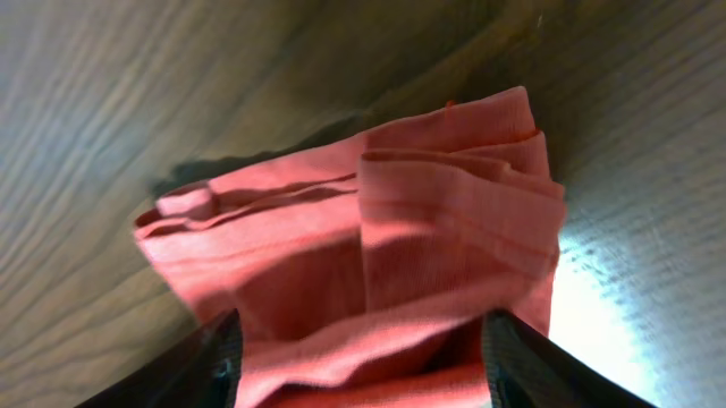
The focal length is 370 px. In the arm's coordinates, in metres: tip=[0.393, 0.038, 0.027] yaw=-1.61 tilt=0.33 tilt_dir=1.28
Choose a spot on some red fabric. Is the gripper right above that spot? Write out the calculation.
Red fabric: pixel (369, 238)
Spot straight below the gripper: (371, 312)
Offset right in the image ≈ -0.004 m
Offset up in the image ≈ 0.018 m
Image right, in the arm's axes = (cos(yaw), sin(yaw)) = (cos(-1.61), sin(-1.61)) = (-0.039, -0.999)
Image up, in the arm's axes = (-sin(yaw), cos(yaw)) = (0.999, -0.039)
Move = offset right * image right + offset up * image up = -0.004 * (-0.039, -0.999) + 0.018 * (0.999, -0.039) = (0.018, 0.003) m
Goal = tip + move = (0.393, 0.038) + (0.018, 0.003) = (0.411, 0.041) m
Length of the move = sqrt(0.018^2 + 0.003^2) = 0.018 m
Lined up (within 0.02 m)? 0.018 < 0.02, so yes
